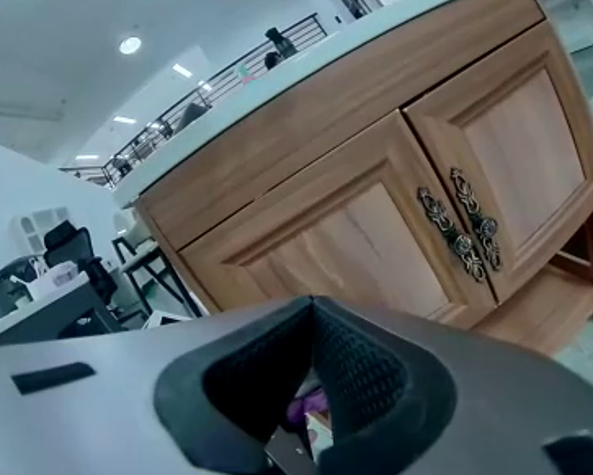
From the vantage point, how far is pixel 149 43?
3908 millimetres

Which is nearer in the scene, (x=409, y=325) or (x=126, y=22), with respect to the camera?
(x=409, y=325)

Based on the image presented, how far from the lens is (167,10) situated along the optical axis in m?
3.365

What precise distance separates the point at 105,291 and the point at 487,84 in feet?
8.355

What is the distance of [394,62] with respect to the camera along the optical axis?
0.614 ft

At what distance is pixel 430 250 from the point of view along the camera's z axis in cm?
24.8

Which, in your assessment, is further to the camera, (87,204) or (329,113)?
(87,204)

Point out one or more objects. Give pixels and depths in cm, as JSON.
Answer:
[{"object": "metal handles", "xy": [464, 247], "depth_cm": 23.4}]

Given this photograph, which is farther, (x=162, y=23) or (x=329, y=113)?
(x=162, y=23)

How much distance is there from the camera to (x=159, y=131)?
5.221 m

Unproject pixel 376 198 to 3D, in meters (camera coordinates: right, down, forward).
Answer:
(0.080, -0.038, 0.238)

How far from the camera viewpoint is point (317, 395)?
247 mm

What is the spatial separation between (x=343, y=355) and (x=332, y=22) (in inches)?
249.12

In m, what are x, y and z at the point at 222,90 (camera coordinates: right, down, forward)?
(-1.810, -3.369, 5.034)

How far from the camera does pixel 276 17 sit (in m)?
4.398

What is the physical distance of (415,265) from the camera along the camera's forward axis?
0.848ft

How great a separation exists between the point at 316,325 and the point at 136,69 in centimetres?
672.4

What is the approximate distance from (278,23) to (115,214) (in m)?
5.569
